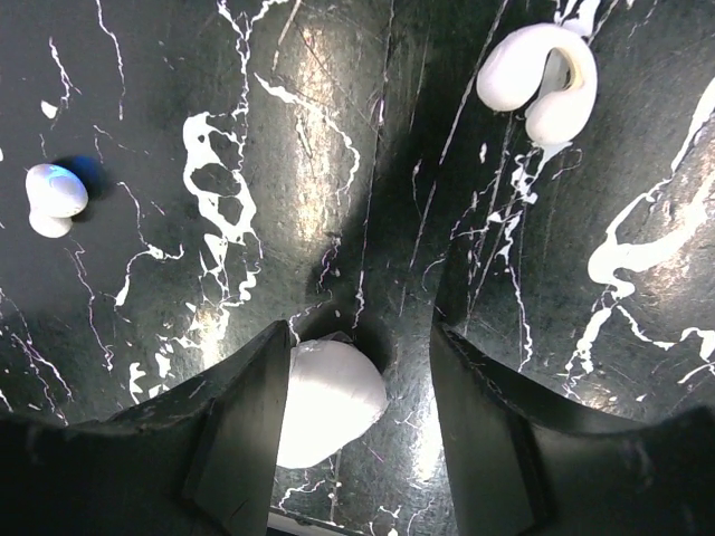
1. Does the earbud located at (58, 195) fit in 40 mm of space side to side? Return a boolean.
true
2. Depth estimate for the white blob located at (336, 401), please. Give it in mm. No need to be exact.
146 mm
